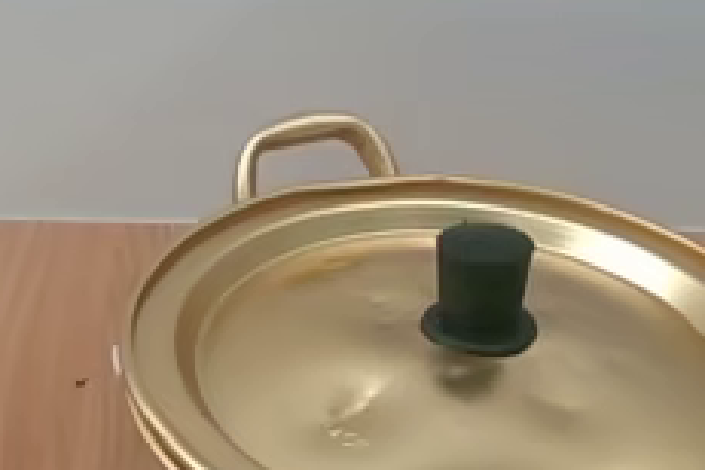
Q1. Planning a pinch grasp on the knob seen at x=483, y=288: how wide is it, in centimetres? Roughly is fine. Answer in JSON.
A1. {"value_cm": 2}

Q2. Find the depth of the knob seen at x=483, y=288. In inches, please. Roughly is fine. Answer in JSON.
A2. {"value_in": 11}

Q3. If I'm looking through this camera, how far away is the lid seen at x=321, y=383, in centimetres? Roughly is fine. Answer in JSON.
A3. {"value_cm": 28}

